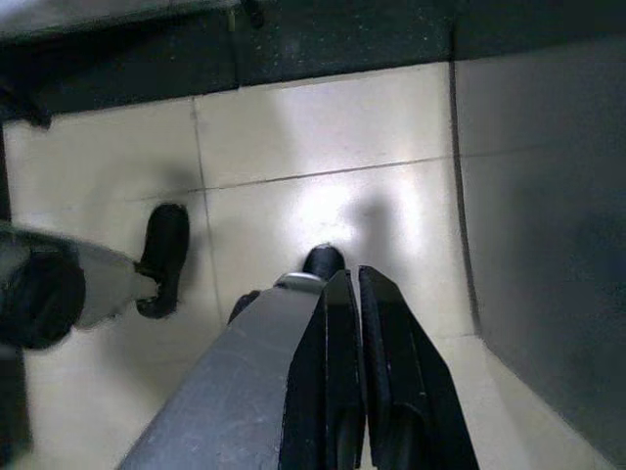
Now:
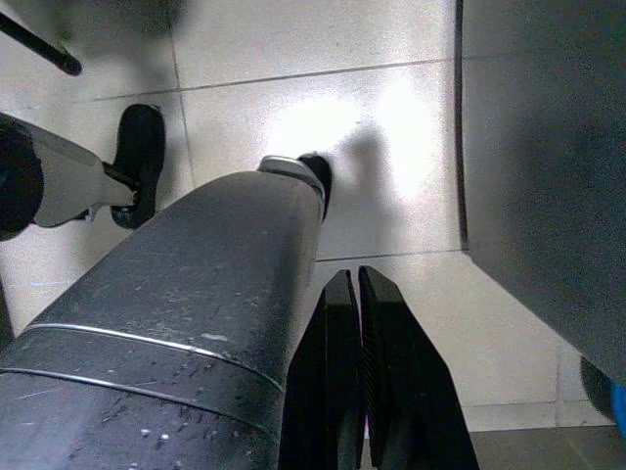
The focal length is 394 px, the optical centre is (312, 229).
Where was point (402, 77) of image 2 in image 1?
[406, 174]
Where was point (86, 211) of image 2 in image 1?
[117, 308]
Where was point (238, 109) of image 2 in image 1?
[256, 205]
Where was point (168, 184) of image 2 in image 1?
[190, 275]
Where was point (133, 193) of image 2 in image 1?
[158, 285]
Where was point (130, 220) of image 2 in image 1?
[153, 310]
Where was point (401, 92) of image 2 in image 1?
[406, 187]
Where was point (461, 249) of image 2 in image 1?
[474, 333]
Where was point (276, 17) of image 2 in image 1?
[291, 125]
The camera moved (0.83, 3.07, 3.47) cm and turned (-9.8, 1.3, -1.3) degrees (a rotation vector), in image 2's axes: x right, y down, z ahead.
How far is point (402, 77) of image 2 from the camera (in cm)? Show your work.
Match in image 1: (406, 174)
Lens distortion: small
With the camera's turn undone = (406, 174) rotated by (9.8, -1.3, 1.3) degrees = (402, 106)
Shift in y = 106 - 77 = 29 px
Pixels from centre = 106 - 229 = -123 px
Depth = (focal length · move down - pixels from centre · move ahead) / shift = (394 · 3.07 - (-123) · 3.47) / 29 = (1209.58 - (-426.81)) / 29 = 1636.39 / 29 = 56.4 cm
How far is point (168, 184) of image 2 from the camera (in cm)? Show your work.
Match in image 1: (190, 275)
Lens distortion: small
With the camera's turn undone = (190, 275) rotated by (9.8, -1.3, 1.3) degrees = (180, 205)
Shift in y = 205 - 184 = 21 px
Pixels from centre = 205 - 229 = -24 px
Depth = (focal length · move down - pixels from centre · move ahead) / shift = (394 · 3.07 - (-24) · 3.47) / 21 = (1209.58 - (-83.28)) / 21 = 1292.86 / 21 = 61.6 cm
